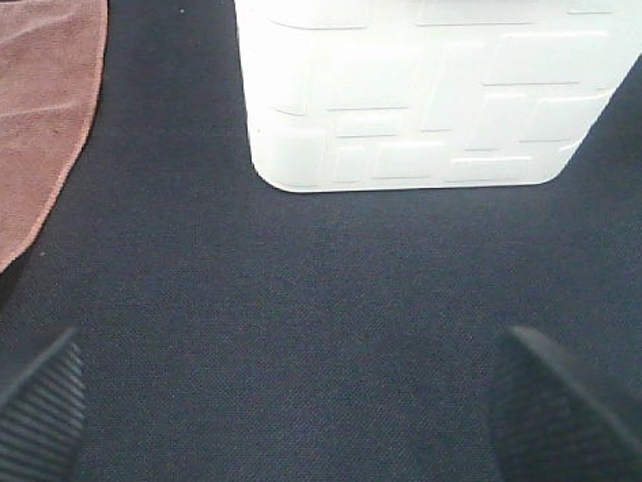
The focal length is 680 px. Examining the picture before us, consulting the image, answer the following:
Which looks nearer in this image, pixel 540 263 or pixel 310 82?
pixel 310 82

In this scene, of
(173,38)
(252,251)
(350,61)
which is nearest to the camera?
(350,61)

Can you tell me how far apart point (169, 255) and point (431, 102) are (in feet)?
0.595

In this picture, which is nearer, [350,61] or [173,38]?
[350,61]

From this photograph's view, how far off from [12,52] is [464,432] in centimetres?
41.7

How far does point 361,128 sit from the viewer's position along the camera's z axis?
0.399 metres

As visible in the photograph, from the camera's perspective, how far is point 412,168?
0.439 metres

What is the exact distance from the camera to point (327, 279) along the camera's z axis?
0.416 m

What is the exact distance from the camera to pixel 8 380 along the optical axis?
9.0cm

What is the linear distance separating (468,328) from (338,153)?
0.129 meters

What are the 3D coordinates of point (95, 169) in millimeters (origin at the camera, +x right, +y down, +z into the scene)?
(-151, -48, 449)

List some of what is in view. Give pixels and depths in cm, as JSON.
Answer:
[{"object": "white bin", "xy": [453, 72], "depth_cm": 36.6}]

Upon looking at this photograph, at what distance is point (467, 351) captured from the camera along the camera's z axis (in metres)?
0.397

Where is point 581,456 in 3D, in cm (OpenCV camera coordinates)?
(3.4, 2.8, 9.3)

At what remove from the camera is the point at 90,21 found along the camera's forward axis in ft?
1.751

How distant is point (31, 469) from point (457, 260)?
1.191 ft

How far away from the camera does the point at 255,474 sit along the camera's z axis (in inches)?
13.71

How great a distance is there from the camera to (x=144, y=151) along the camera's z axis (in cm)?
46.1
